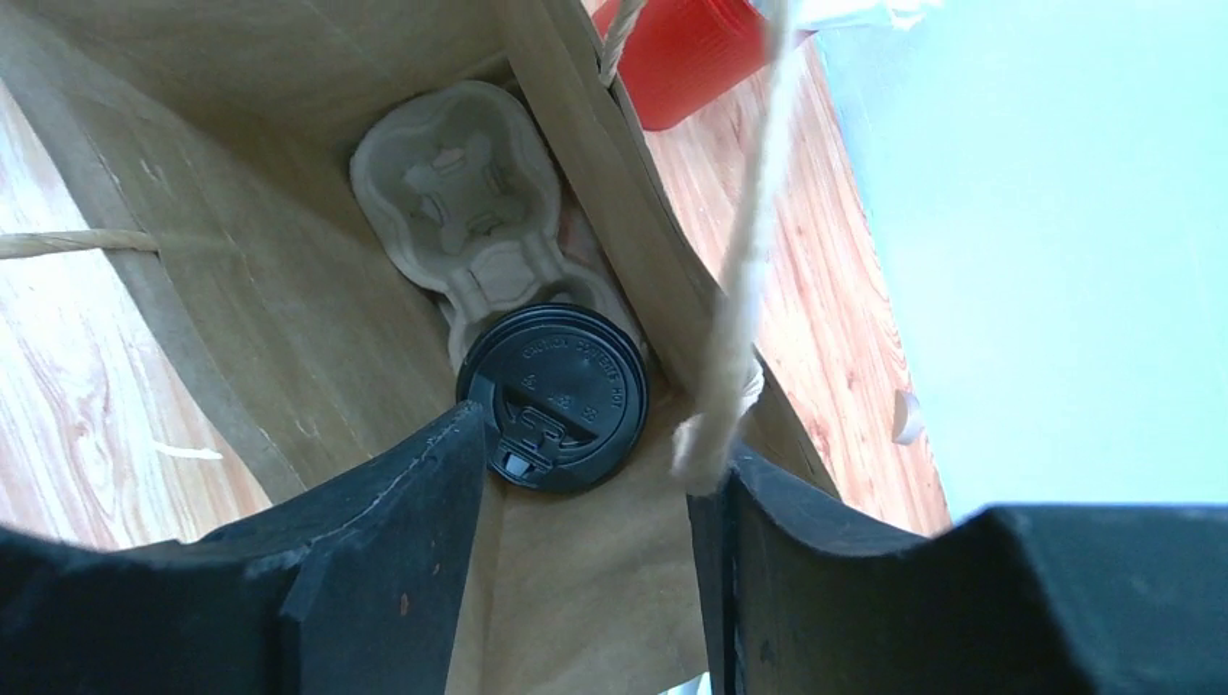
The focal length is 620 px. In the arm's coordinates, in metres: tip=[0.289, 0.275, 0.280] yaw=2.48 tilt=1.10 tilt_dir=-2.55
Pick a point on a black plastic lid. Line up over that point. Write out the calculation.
Black plastic lid: at (552, 369)
Going straight down, the gripper lands at: (373, 425)
Gap right in the image: about 0.049 m
Gap up in the image: about 0.024 m
Image right, in the arm's axes = (cos(yaw), sin(yaw)) = (cos(2.48), sin(2.48)) = (-0.789, 0.614)
Image up, in the arm's axes = (-sin(yaw), cos(yaw)) = (-0.614, -0.789)
Move = gap right * image right + gap up * image up = 0.049 * (-0.789, 0.614) + 0.024 * (-0.614, -0.789) = (-0.053, 0.011) m
Target = tip + move = (0.289, 0.275) + (-0.053, 0.011) = (0.236, 0.286) m
Distance to move = sqrt((-0.053)^2 + 0.011^2) = 0.054 m
Already lined up (within 0.02 m)? 0.054 >= 0.02, so no
